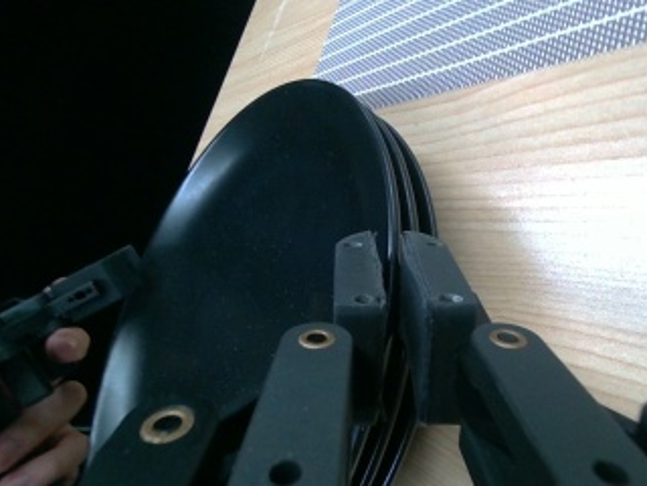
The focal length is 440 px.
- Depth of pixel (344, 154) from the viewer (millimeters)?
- 176 millimeters
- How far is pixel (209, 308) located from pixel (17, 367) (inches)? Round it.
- 4 inches
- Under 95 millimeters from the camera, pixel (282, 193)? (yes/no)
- no
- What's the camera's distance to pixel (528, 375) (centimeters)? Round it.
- 6 centimeters
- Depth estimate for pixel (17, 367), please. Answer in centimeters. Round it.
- 23 centimeters
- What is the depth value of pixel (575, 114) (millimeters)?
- 136 millimeters
